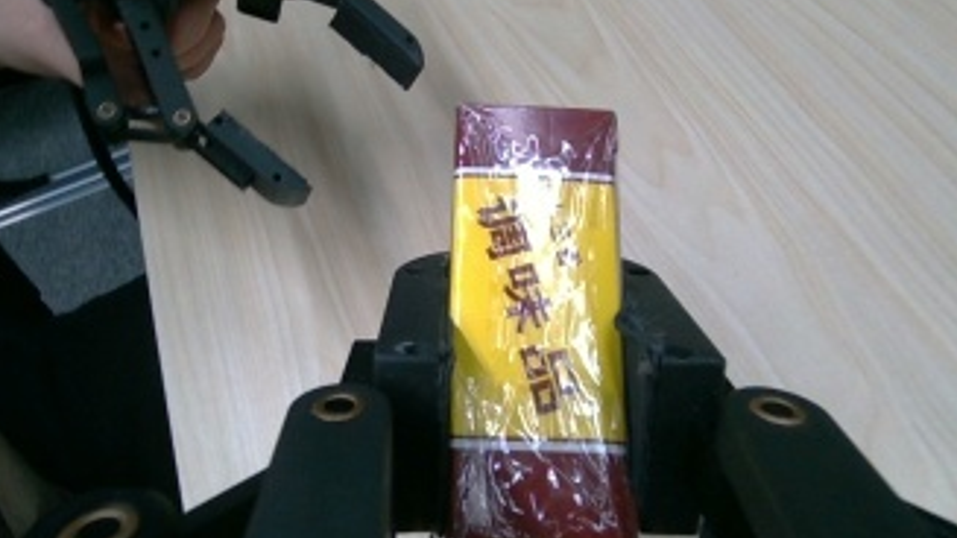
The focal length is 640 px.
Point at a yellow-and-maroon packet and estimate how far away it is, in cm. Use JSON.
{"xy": [539, 469], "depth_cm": 8.1}
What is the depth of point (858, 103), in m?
0.29
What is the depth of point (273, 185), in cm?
21.7
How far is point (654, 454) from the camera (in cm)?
7.7
